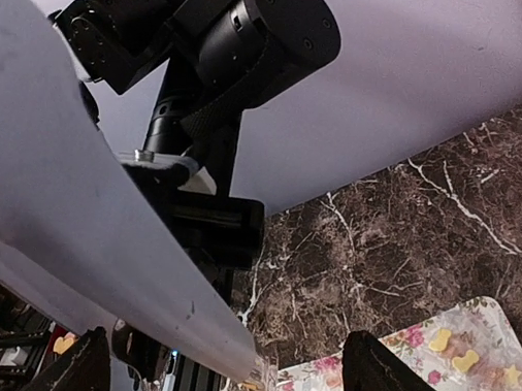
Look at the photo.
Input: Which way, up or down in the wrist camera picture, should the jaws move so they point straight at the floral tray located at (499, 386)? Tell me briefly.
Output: Nudge it down.
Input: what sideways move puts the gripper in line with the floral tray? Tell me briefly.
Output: Should be 26.1 cm to the right.
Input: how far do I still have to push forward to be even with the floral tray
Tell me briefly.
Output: 5.3 cm more.
